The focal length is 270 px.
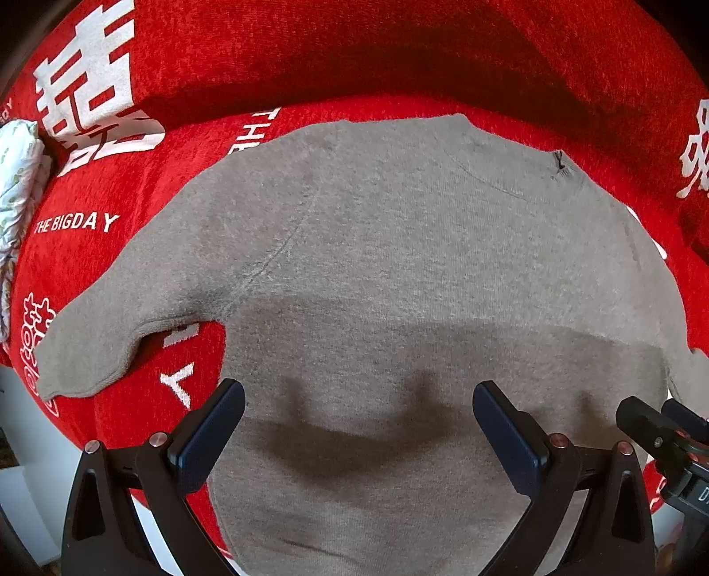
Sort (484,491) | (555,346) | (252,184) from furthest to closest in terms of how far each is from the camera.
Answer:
(252,184), (555,346), (484,491)

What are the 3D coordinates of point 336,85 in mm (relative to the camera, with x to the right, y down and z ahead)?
(-20, -210, 204)

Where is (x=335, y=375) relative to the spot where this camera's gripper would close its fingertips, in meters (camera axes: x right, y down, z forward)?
(-0.012, 0.007, 0.022)

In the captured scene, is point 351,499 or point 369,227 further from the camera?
point 369,227

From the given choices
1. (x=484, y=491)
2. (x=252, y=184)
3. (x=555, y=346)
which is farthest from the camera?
(x=252, y=184)

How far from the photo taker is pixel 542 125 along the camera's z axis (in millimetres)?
191

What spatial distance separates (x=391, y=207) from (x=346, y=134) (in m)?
0.082

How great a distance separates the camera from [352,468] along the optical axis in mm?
138

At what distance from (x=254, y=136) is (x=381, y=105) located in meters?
0.129

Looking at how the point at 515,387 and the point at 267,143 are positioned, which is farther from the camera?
the point at 267,143

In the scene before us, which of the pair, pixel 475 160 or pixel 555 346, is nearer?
pixel 555 346

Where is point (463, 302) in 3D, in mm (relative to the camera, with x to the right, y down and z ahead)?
(67, 1, 163)

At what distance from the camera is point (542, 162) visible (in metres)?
0.198

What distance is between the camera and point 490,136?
204 millimetres

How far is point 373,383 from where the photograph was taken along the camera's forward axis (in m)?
0.151

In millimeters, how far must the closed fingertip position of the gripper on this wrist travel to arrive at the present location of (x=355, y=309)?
43

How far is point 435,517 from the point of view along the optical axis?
12.7 cm

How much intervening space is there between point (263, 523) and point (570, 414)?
22.6 centimetres

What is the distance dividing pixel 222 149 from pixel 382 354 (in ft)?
0.808

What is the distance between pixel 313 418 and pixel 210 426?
0.078 metres

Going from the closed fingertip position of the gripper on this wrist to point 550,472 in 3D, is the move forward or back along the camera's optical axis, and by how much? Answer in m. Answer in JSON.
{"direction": "back", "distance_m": 0.081}

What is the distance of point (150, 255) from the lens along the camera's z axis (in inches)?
6.89

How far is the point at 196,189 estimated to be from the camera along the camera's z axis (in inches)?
7.29

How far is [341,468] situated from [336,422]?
0.029 m

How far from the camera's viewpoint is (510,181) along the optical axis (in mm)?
189

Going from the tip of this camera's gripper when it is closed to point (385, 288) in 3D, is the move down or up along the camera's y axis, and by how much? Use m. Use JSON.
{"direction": "up", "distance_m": 0.043}

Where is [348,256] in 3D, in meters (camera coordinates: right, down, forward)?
(-0.005, -0.028, 0.169)
